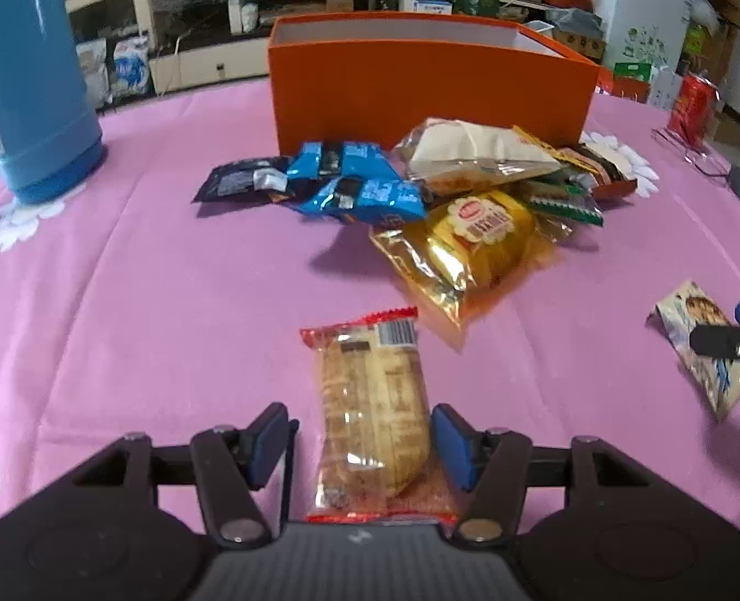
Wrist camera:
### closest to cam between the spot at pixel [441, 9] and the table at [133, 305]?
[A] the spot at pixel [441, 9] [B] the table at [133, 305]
B

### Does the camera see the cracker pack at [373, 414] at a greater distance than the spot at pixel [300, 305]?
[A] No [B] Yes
A

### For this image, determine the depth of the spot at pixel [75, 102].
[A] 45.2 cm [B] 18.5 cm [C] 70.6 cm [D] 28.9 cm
D

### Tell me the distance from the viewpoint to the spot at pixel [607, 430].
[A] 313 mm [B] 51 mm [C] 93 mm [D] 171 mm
D

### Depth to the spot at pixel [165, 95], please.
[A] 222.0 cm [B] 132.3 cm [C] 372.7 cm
B

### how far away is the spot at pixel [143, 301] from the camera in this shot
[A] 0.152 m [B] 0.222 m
B

